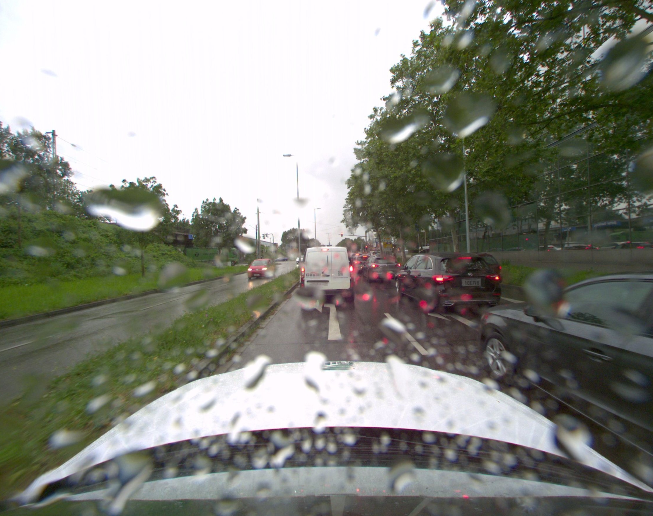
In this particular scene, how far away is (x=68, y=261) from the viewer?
19.1 meters

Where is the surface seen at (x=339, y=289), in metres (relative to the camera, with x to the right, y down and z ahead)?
(0.42, 0.95, 8.80)

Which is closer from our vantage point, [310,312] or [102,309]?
[310,312]

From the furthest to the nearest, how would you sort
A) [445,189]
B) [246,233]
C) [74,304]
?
[246,233]
[445,189]
[74,304]

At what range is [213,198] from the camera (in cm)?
3498

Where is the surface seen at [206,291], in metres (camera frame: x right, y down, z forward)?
(-6.09, 1.68, 14.43)

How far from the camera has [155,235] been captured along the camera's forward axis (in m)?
23.3

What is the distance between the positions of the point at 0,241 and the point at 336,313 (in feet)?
78.8

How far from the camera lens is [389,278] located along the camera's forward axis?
1535cm

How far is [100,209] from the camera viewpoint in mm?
70205

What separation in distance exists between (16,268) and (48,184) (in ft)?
19.8

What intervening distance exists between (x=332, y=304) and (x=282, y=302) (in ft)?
5.49

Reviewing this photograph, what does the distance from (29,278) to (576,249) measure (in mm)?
35616

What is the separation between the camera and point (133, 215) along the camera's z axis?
19383mm

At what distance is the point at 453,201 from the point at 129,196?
23042 mm

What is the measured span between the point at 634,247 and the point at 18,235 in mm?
40937

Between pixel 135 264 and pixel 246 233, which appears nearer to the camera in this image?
pixel 135 264

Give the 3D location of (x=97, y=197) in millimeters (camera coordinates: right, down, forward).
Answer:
(-58827, -15395, 72974)

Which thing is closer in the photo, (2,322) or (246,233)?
(2,322)

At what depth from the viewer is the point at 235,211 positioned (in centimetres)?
3510

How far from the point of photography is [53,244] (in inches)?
807

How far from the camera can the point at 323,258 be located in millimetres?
8852

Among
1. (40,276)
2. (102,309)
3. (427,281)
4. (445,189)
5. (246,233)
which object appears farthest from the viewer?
(246,233)
